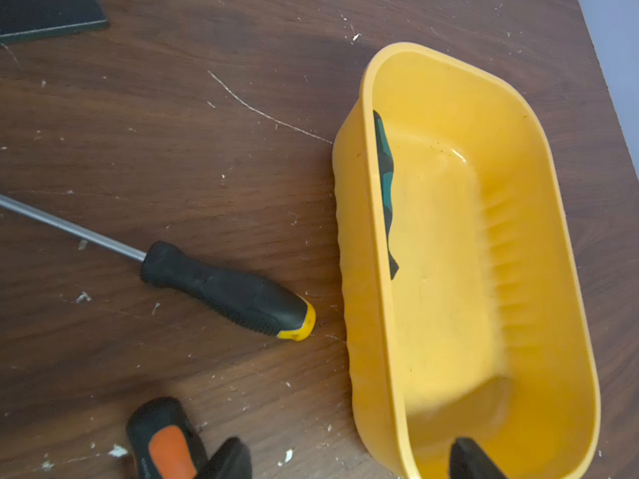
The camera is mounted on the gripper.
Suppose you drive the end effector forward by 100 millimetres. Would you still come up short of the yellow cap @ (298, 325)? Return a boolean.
false
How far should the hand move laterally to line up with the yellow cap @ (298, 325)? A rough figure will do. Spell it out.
left: twenty-five millimetres
